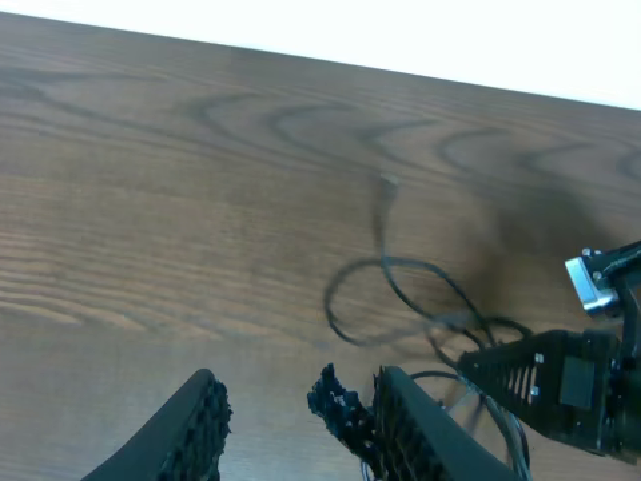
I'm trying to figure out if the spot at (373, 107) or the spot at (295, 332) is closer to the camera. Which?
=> spot at (295, 332)
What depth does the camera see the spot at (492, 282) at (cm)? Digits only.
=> 48.0
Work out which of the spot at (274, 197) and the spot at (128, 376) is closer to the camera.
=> spot at (128, 376)
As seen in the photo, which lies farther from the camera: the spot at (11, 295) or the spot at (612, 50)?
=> spot at (612, 50)
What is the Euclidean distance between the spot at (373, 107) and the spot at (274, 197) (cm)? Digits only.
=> 17.2
